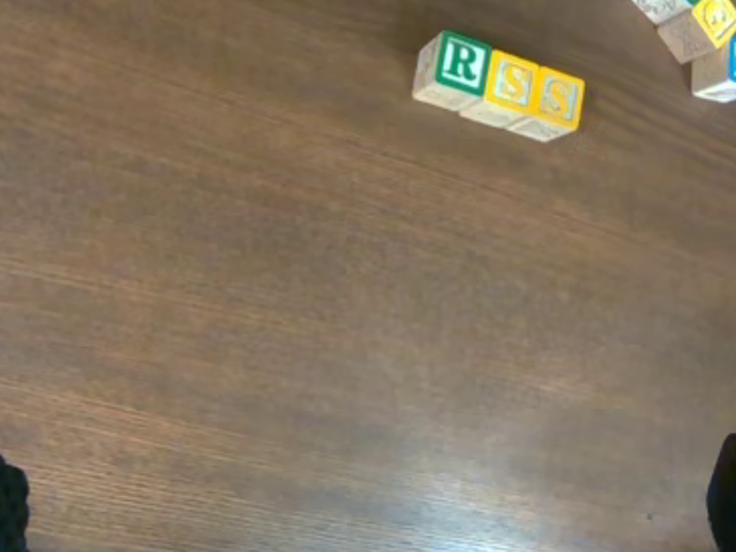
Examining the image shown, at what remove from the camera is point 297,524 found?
34.4 centimetres

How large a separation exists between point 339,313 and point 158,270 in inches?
3.82

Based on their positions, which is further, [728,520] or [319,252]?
[319,252]

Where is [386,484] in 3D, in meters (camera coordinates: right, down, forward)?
(0.009, 0.114, 0.361)

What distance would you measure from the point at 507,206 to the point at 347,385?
14.1 cm

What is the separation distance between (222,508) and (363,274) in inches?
5.53

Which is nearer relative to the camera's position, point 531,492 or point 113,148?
point 113,148

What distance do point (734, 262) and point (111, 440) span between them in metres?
0.403

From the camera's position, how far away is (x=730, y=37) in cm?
41.3

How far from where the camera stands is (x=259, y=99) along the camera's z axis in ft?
1.120

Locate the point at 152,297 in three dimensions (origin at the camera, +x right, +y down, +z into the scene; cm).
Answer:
(-10.7, 1.0, 32.1)

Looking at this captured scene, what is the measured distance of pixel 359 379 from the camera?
0.357 meters

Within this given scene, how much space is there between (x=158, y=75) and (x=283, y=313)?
137 millimetres

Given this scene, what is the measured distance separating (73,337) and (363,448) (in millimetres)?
160

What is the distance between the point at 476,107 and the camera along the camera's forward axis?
0.367 metres

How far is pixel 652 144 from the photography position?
426 mm

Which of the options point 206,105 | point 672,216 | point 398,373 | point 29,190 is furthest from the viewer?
point 672,216

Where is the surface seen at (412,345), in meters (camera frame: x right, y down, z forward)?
(0.024, 0.039, 0.368)

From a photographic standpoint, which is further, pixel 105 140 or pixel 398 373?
pixel 398 373

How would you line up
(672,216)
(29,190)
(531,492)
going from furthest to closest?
(672,216) > (531,492) > (29,190)

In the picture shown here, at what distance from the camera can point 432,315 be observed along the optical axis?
0.372 meters

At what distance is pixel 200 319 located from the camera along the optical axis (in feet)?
1.080

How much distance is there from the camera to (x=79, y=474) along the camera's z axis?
309 millimetres
